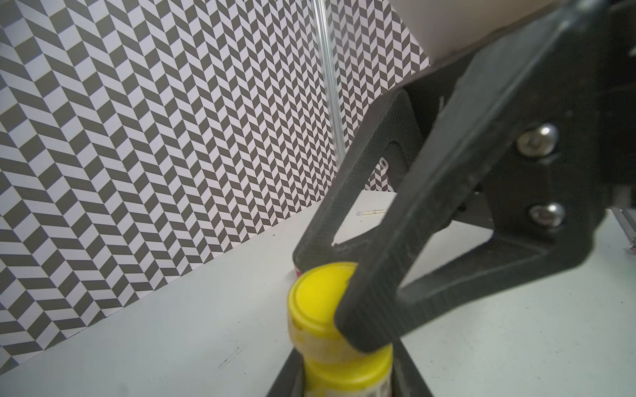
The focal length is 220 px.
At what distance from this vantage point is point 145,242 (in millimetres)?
434

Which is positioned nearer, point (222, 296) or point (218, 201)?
point (222, 296)

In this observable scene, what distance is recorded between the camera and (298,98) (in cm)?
67.8

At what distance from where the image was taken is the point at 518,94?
0.048 metres

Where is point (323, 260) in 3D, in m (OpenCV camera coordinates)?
(-0.006, 0.019, 0.095)

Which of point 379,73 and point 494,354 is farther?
point 379,73

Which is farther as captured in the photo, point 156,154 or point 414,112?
point 156,154

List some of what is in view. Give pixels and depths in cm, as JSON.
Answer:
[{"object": "yellow lid", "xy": [318, 297], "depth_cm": 6.9}]

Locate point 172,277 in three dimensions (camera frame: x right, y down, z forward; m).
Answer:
(-0.354, 0.130, 0.475)

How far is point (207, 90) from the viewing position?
0.481 metres

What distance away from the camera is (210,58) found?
0.477 metres

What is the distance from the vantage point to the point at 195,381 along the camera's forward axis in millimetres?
254

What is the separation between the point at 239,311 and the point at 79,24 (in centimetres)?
47.0

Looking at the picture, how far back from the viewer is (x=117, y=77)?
1.226ft

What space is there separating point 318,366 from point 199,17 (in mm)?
627

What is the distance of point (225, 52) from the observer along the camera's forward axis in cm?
49.9

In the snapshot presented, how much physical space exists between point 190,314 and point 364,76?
0.720 metres

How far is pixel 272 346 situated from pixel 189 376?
3.82 inches
